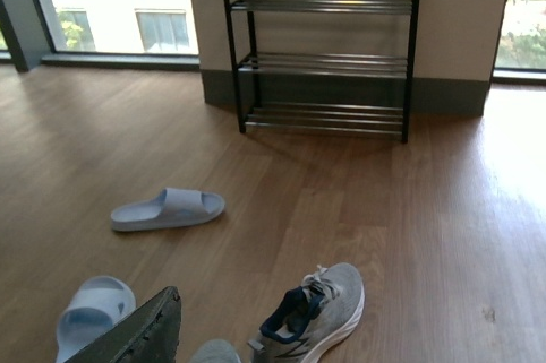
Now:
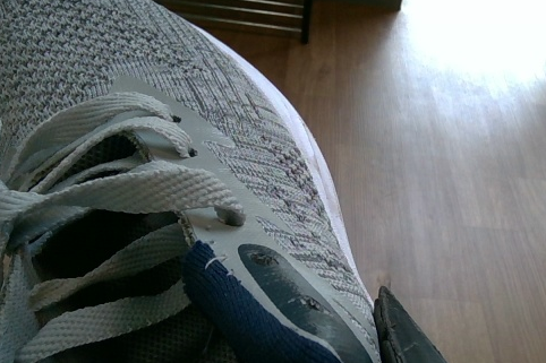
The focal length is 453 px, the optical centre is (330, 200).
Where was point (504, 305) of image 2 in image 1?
out of view
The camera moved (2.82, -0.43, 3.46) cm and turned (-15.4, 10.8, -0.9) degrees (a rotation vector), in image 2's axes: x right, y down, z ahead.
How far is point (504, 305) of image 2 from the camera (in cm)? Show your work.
In image 1: out of view, so can't triangulate
Depth ≈ 65.8 cm
